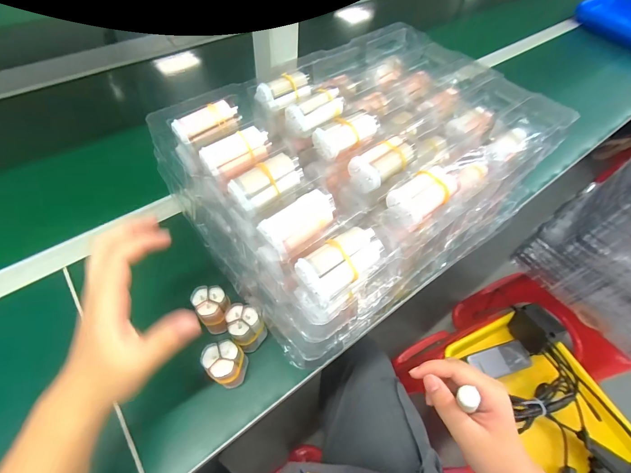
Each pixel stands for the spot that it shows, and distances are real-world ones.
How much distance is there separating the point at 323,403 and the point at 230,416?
1.215 feet

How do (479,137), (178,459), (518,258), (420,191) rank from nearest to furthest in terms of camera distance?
(420,191), (178,459), (479,137), (518,258)

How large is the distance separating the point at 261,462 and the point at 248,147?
0.972 meters

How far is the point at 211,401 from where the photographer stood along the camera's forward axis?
335 millimetres

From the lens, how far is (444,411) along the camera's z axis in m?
0.282

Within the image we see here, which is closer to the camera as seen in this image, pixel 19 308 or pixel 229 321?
pixel 229 321

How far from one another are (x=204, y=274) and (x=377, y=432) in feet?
1.273

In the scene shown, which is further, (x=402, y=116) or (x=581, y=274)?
(x=581, y=274)

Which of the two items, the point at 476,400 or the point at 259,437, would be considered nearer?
the point at 476,400

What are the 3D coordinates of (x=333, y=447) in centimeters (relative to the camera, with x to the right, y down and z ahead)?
(3.0, 35.5, 52.3)

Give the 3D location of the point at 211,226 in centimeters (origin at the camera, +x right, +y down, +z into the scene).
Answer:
(-10.9, -1.1, 32.4)

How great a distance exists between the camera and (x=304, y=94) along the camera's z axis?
14.48 inches

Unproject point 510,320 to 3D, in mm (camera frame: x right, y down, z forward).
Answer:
(417, 180, 668)

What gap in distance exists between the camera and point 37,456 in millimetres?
215

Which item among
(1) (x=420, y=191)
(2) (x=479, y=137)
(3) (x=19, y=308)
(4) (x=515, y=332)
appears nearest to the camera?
(1) (x=420, y=191)

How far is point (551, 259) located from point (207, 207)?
751mm

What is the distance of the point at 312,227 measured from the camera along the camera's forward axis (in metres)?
0.266

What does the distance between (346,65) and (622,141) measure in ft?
6.177

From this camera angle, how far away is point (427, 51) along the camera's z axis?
1.490 feet

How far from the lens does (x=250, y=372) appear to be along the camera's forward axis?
1.145 ft

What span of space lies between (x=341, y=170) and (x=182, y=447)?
12.76 inches

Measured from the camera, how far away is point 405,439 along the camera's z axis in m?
0.501

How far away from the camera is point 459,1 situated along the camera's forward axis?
193.0 centimetres
